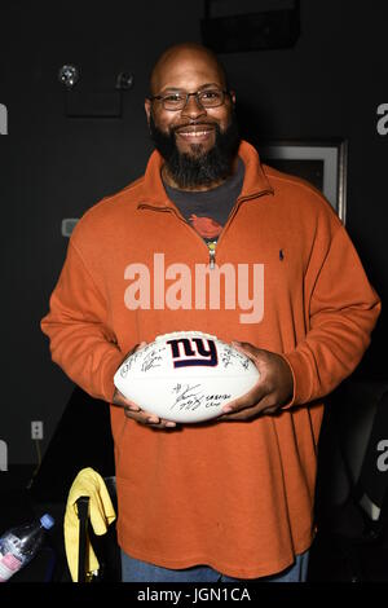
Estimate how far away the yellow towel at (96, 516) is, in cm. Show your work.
Edges: (92, 468), (75, 582)
True span ≈ 28.0 cm
Span in pixels = √((92 - 75)² + (582 - 468)²) = 115 px
Focal length ≈ 550 px
Depth = focal length × true span / span in pixels = 550 × 28.0 / 115 = 133.9 cm
